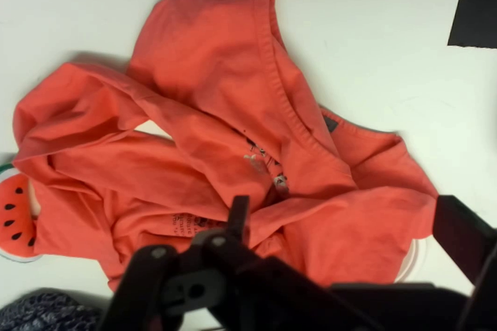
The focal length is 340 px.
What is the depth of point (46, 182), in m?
0.38
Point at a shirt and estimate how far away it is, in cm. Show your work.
Location: (216, 55)
Endpoints: (17, 145), (400, 136)
Apparent size = sqrt((400 - 17)^2 + (145 - 136)^2) = 383 px
True size: about 37.7 cm
Distance = focal length * true size / apparent size = 340 * 37.7 / 383 = 33.5 cm
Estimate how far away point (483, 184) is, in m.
0.36
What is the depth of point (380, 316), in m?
0.08
